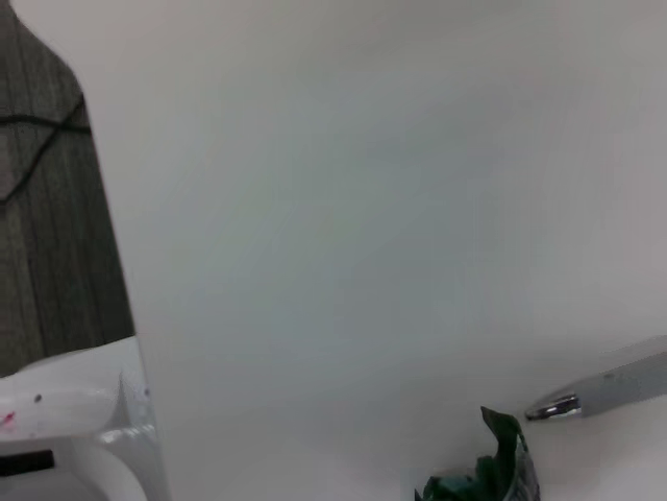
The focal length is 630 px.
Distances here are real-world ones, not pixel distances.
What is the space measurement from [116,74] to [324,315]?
127 mm

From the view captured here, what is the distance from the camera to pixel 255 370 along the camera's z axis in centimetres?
21.9

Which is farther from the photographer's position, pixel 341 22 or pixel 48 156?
pixel 48 156

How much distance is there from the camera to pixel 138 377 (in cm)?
71.1

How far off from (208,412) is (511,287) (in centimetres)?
11.1

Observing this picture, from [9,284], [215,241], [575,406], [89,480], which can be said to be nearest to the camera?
[575,406]

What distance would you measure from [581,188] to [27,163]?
109.8cm

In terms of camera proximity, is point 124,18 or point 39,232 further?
point 39,232

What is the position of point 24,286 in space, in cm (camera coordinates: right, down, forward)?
(-52.7, 5.7, 106.4)

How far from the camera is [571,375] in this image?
7.99 inches

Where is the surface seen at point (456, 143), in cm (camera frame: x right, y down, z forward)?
(4.1, -3.8, 22.4)

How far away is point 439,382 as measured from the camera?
209 mm

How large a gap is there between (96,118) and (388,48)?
11.6 cm

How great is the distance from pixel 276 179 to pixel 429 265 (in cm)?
6.4

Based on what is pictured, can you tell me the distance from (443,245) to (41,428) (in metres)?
0.624

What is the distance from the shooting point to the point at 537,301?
0.686 ft

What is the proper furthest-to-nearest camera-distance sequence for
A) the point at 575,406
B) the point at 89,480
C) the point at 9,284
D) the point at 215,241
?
the point at 9,284 → the point at 89,480 → the point at 215,241 → the point at 575,406

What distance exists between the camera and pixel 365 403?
211 mm

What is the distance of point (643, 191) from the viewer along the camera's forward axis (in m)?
0.211

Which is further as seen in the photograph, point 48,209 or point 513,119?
point 48,209

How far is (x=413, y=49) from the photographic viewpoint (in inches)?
9.18

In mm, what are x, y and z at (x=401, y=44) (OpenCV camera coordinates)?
(23, -77, 234)

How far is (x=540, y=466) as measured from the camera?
0.200 m
